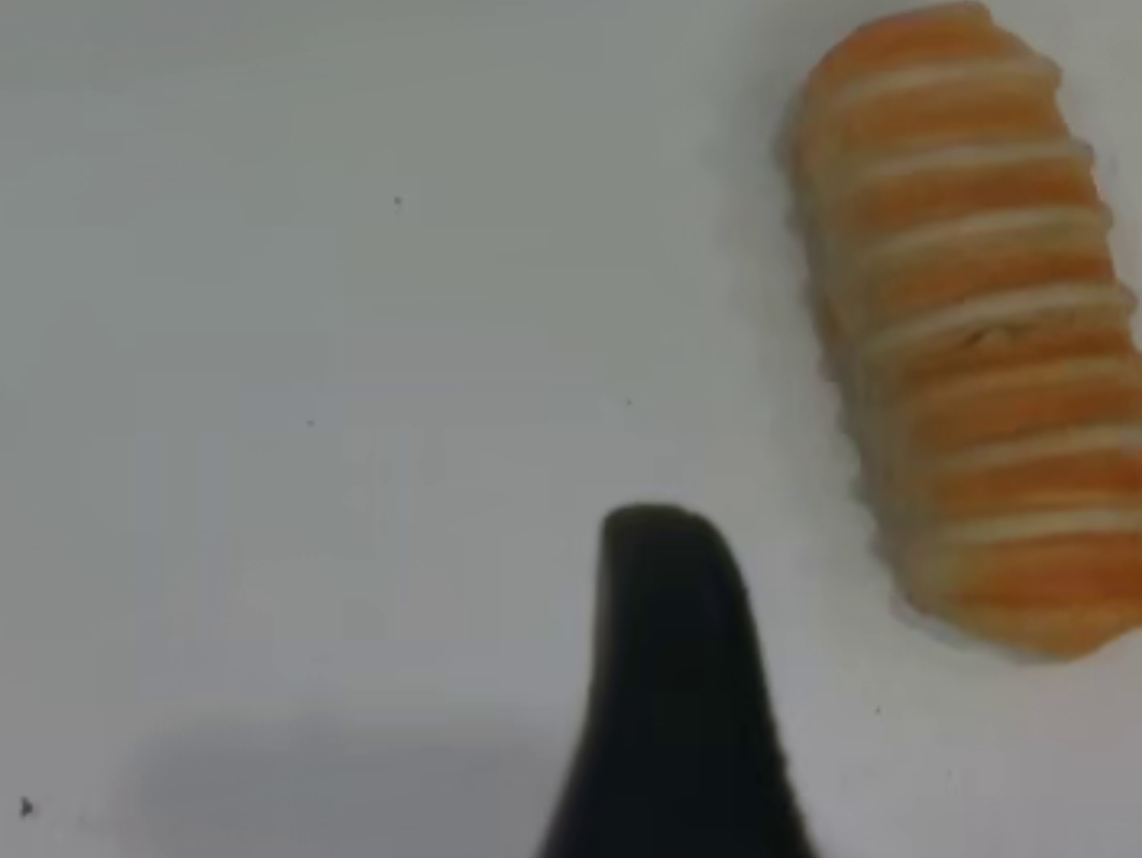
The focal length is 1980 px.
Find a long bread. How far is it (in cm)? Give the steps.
Pixel: (985, 325)
Edge pixels: (889, 16), (1077, 659)
Apparent span = √((1077 − 889)² + (659 − 16)²) = 670 px
Actual span ≈ 14.7 cm
Depth = focal length × actual span / apparent span = 1980 × 14.7 / 670 = 43.4 cm
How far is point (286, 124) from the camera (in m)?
0.494
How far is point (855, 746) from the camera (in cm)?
43.9
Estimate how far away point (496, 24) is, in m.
0.501
